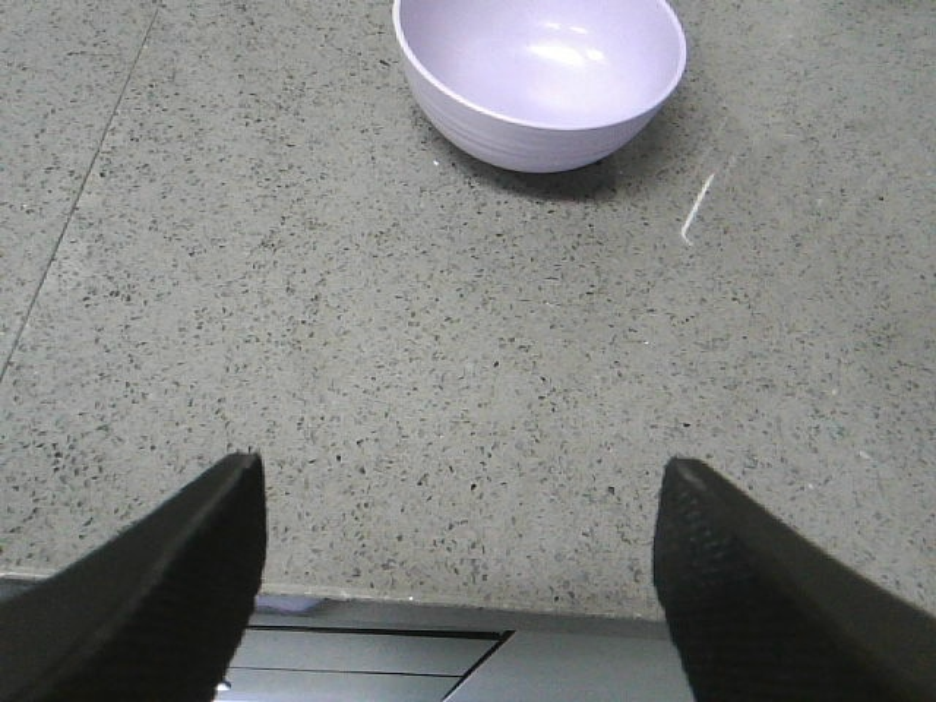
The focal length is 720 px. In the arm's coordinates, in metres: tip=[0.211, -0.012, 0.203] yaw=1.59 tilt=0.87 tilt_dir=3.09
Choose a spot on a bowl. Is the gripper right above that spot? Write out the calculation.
Bowl: at (540, 75)
Spot straight below the gripper: (420, 620)
Error right in the image ≈ 0.052 m
Error up in the image ≈ 0.268 m
Image right, in the arm's axes = (cos(yaw), sin(yaw)) = (cos(1.59), sin(1.59)) = (-0.019, 1.000)
Image up, in the arm's axes = (-sin(yaw), cos(yaw)) = (-1.000, -0.019)
Move = error right · image right + error up · image up = 0.052 · (-0.019, 1.000) + 0.268 · (-1.000, -0.019) = (-0.269, 0.047) m
New position = tip + move = (0.211, -0.012) + (-0.269, 0.047) = (-0.058, 0.035) m
Length of the move = √((-0.269)² + 0.047²) = 0.273 m
Lined up (within 0.02 m)? 0.273 ≥ 0.02, so no
